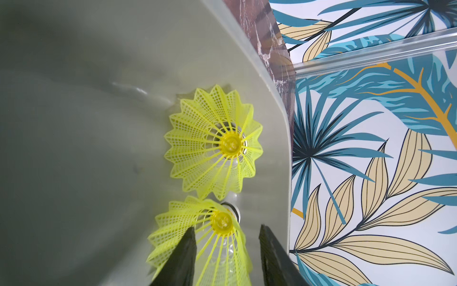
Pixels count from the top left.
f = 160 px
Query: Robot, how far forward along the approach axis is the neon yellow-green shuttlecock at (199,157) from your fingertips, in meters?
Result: 0.040 m
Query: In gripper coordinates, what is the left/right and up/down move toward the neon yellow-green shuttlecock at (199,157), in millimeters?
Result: Left 22 mm / up 24 mm
